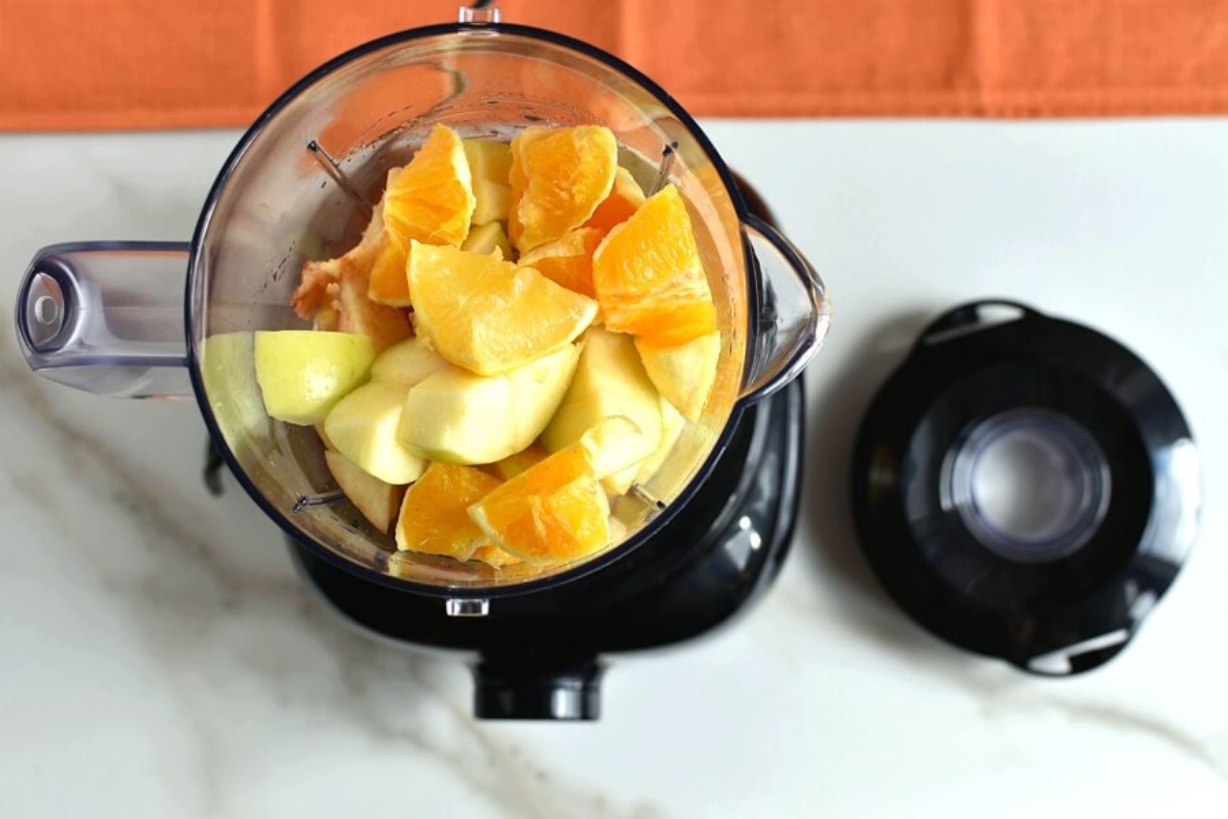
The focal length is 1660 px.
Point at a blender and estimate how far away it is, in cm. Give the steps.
Pixel: (322, 216)
Edge pixels: (44, 249), (786, 538)
Apparent size = sqrt((786 - 44)^2 + (538 - 249)^2) = 796 px
True size ≈ 22.7 cm
Depth = focal length * true size / apparent size = 1660 * 22.7 / 796 = 47.3 cm
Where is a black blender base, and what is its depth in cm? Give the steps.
Pixel: (610, 597)
Edge pixels: (385, 638), (798, 494)
Apparent size = sqrt((798 - 385)^2 + (638 - 494)^2) = 437 px
True size ≈ 14.4 cm
Depth = focal length * true size / apparent size = 1660 * 14.4 / 437 = 54.7 cm
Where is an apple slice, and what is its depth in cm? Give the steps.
Pixel: (485, 410)
Edge pixels: (400, 440), (571, 380)
Apparent size = sqrt((571 - 400)^2 + (440 - 380)^2) = 181 px
True size ≈ 4.6 cm
Depth = focal length * true size / apparent size = 1660 * 4.6 / 181 = 42.2 cm
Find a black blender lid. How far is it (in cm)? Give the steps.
Pixel: (1025, 487)
Edge pixels: (946, 313), (1101, 662)
Apparent size = sqrt((1101 - 946)^2 + (662 - 313)^2) = 382 px
True size ≈ 13.3 cm
Depth = focal length * true size / apparent size = 1660 * 13.3 / 382 = 57.8 cm
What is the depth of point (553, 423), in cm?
43.9
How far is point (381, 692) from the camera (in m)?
0.602
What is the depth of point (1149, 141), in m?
0.613
